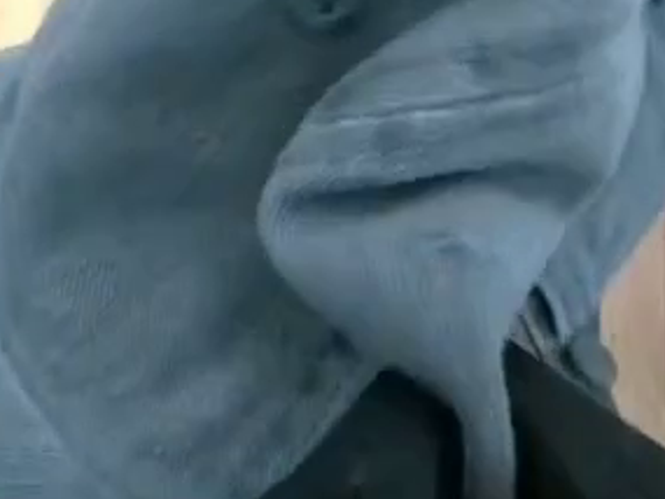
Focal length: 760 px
Prompt: I'd like the distance from the camera to point 500,78.
Response: 8.2 cm

Prompt: What's the 3D distance point 500,78 to point 642,252?
Response: 17.8 cm

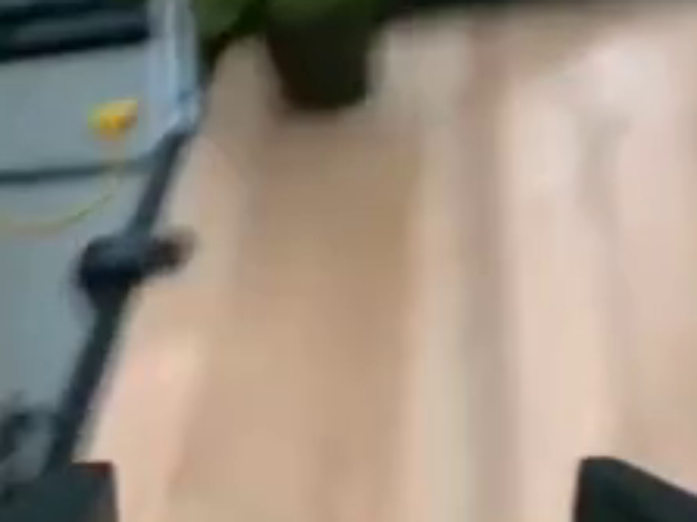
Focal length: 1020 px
Prompt: I'd like the distance from the camera to point 670,473.
Response: 38.1 cm

Prompt: What's the 3D distance point 670,473 to point 104,517?
Response: 32.6 cm

